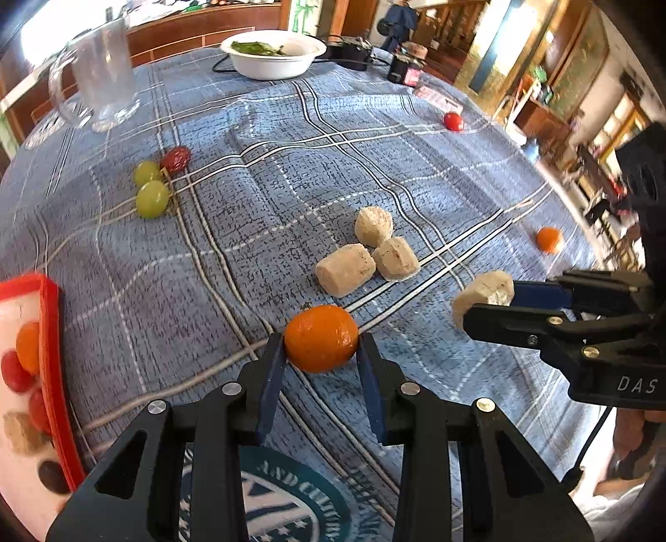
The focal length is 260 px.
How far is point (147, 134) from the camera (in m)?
0.201
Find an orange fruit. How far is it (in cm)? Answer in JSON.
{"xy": [322, 335], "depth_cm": 10.6}
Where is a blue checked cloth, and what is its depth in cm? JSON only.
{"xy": [174, 299], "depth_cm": 12.6}
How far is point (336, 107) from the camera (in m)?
0.254
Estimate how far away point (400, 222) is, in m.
0.190
